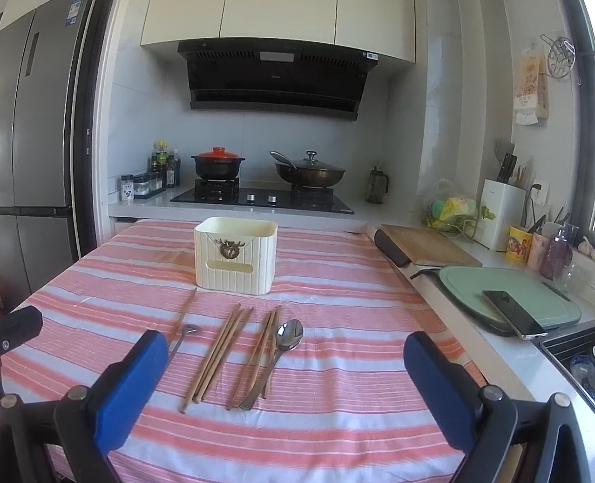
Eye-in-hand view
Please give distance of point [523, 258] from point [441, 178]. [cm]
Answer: about 49.6 cm
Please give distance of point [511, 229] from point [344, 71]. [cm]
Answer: about 101.4 cm
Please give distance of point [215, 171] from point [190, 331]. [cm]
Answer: about 91.4 cm
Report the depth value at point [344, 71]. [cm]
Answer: about 120.0 cm
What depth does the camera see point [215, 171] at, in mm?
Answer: about 1198 mm
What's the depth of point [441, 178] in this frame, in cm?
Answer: about 109.7 cm
